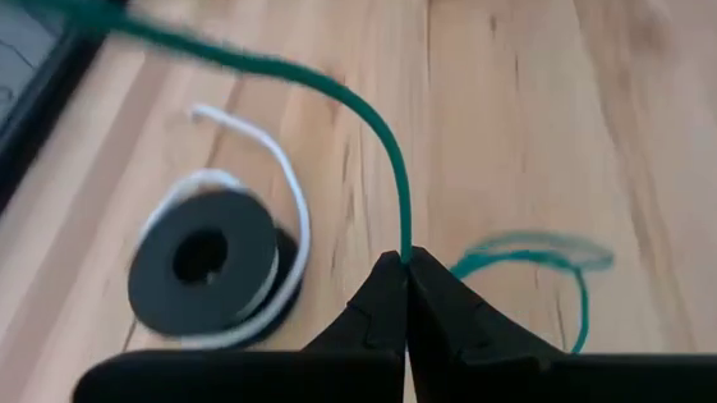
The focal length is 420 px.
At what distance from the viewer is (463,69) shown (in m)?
0.24

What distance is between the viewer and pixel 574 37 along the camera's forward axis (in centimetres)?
23.2

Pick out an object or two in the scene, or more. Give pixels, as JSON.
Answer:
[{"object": "thin teal-green cord", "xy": [378, 129]}]

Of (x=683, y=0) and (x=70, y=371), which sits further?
(x=683, y=0)

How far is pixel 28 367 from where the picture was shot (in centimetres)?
20.7

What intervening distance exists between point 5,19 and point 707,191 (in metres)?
2.84

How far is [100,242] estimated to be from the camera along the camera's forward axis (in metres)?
0.24

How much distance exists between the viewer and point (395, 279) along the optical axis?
83 mm

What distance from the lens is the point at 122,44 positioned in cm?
33.8

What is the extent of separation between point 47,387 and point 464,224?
0.694 feet

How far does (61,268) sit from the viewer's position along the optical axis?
234 millimetres

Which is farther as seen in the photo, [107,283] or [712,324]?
[107,283]

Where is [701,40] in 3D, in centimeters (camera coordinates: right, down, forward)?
(18.1, -8.5, 21.1)

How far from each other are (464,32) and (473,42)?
1.1 centimetres

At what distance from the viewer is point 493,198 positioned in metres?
0.19

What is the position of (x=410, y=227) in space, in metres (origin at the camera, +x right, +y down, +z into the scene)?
(0.025, 0.012, 0.195)

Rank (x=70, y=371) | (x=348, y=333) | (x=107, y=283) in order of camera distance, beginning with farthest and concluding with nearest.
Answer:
(x=107, y=283)
(x=70, y=371)
(x=348, y=333)

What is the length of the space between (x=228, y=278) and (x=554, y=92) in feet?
0.61
